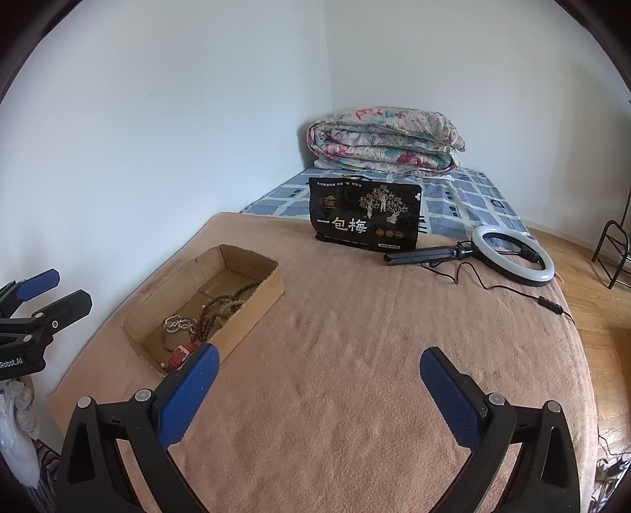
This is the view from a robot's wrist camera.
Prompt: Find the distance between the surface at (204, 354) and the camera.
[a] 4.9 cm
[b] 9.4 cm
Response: b

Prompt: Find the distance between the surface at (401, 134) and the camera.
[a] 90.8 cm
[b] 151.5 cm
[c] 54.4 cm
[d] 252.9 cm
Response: a

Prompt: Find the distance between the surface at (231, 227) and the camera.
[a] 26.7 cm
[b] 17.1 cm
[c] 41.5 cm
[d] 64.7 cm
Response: d

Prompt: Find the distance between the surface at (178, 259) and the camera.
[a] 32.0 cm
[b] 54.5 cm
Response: b

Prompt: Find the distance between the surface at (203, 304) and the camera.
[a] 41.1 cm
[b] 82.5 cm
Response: a

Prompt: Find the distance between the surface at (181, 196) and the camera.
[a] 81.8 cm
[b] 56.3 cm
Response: b

